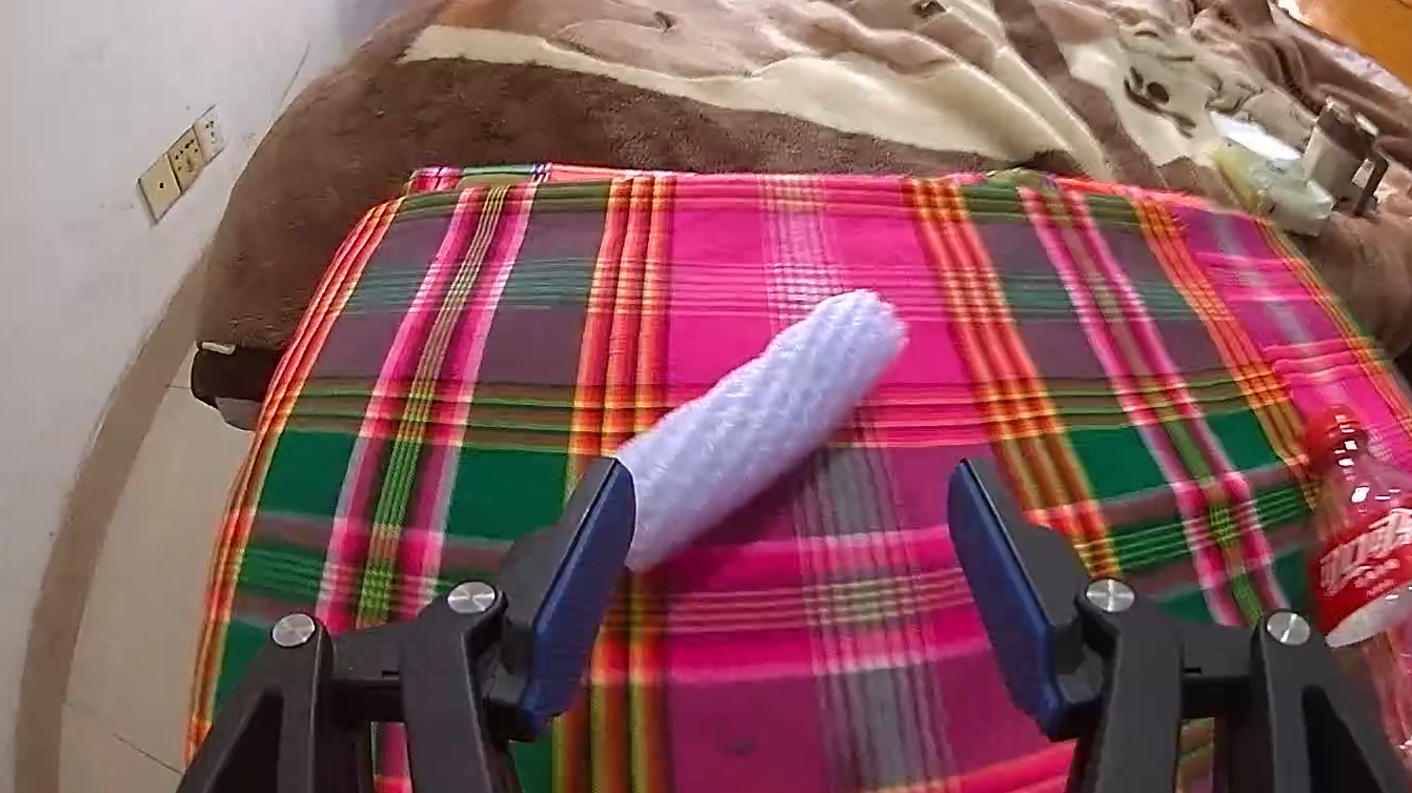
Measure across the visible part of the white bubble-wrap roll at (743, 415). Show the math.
True size ≈ 3.1 cm
Edge pixels: (719, 382), (784, 471)
Size in the image = √((784 − 719)² + (471 − 382)²) = 110 px
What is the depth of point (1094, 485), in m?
0.202
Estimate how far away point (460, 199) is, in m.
0.272
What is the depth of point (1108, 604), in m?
0.073
